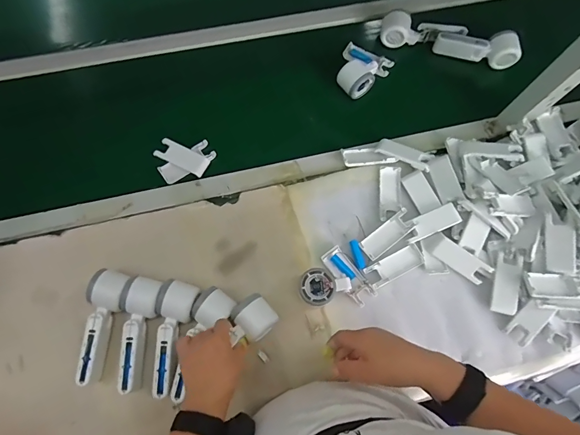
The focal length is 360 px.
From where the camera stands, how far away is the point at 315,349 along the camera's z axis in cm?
59.1

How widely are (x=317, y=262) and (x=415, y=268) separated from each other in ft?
0.55

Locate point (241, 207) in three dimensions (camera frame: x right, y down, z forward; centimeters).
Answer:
(-8.8, -1.9, 65.1)

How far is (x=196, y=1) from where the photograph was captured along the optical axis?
49.37 inches

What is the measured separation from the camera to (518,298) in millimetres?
603

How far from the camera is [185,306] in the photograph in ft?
1.80

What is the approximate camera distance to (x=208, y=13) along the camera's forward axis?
1.26 metres

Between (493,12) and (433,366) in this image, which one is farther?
(493,12)

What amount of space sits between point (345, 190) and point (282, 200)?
0.386ft

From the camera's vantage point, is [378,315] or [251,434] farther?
[378,315]

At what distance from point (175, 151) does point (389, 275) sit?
1.448ft

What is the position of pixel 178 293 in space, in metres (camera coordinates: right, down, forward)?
(-0.171, 0.116, 0.550)

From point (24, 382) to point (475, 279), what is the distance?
0.73 metres

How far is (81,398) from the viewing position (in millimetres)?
540

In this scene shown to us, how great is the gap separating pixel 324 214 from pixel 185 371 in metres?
0.34

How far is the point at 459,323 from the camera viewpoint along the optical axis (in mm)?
615

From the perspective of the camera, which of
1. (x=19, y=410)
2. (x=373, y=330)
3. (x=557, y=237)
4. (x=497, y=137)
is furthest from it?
(x=497, y=137)

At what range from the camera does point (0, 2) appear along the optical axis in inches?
44.65

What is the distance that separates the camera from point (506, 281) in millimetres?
614

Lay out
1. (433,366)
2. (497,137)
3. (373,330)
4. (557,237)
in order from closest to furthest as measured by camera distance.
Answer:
(433,366), (373,330), (557,237), (497,137)

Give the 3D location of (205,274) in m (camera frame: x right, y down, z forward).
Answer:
(-0.146, 0.098, 0.620)

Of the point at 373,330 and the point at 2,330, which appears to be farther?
the point at 2,330

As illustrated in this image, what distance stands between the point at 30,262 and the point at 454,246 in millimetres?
702
